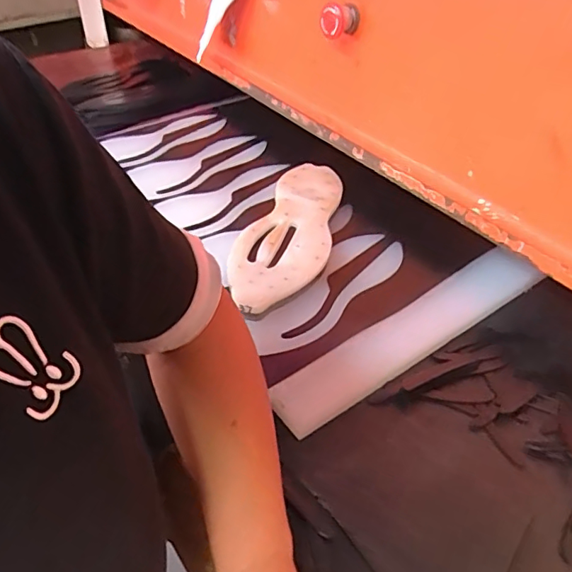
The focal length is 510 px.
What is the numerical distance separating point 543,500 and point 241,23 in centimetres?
76.1

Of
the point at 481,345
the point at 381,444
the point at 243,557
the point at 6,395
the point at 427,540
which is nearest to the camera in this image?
the point at 6,395

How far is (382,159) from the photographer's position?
64.3 cm

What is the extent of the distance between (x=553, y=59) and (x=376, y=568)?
18.34 inches

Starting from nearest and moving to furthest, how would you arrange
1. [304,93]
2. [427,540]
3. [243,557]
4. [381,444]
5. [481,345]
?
[243,557], [427,540], [381,444], [481,345], [304,93]

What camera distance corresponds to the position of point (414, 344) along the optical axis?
0.520 metres

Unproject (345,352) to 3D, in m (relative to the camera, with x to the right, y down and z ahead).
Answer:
(0.057, 0.064, 0.490)

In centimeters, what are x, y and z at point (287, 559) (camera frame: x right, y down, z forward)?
(0.1, 17.0, 31.4)

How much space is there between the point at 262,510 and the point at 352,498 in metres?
0.113

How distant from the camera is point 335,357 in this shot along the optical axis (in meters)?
0.484

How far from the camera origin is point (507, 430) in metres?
0.458

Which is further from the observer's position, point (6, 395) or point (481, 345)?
point (481, 345)

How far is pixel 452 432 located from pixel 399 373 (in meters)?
0.073

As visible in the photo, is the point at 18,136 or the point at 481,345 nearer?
the point at 18,136

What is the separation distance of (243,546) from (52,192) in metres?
0.233

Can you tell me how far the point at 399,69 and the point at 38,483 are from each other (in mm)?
614

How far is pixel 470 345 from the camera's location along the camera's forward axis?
1.756 ft

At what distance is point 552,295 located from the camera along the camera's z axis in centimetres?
57.7

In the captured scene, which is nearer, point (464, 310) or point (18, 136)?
point (18, 136)

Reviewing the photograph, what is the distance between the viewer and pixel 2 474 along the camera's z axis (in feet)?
0.600

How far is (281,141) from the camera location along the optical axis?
804mm

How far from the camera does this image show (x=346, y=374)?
1.576 ft

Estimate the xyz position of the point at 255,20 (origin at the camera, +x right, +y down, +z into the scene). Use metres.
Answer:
(-0.047, -0.407, 0.784)
